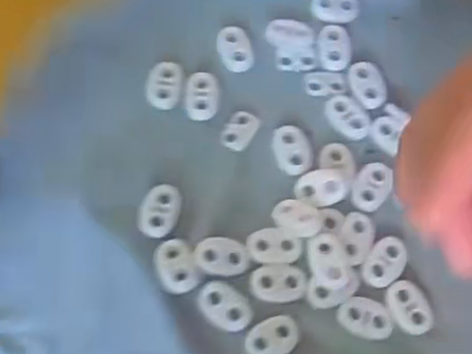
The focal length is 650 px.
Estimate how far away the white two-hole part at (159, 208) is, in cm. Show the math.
Endpoints: (159, 184), (158, 238)
Real size: about 2.2 cm
Apparent size = sqrt((159 - 158)^2 + (238 - 184)^2) = 54 px
Distance from the camera = focal length * real size / apparent size = 650 * 2.2 / 54 = 26.5 cm
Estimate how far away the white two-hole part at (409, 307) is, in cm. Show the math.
Endpoints: (394, 282), (425, 333)
Real size: about 2.4 cm
Apparent size = sqrt((425 - 394)^2 + (333 - 282)^2) = 60 px
Distance from the camera = focal length * real size / apparent size = 650 * 2.4 / 60 = 26.0 cm
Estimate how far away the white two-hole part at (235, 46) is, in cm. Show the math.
Endpoints: (234, 25), (234, 72)
Real size: about 2.1 cm
Apparent size = 72 - 25 = 47 px
Distance from the camera = focal length * real size / apparent size = 650 * 2.1 / 47 = 29.0 cm
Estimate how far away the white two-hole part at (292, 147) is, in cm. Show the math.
Endpoints: (292, 125), (292, 175)
Real size: about 2.2 cm
Apparent size = 175 - 125 = 50 px
Distance from the camera = focal length * real size / apparent size = 650 * 2.2 / 50 = 28.6 cm
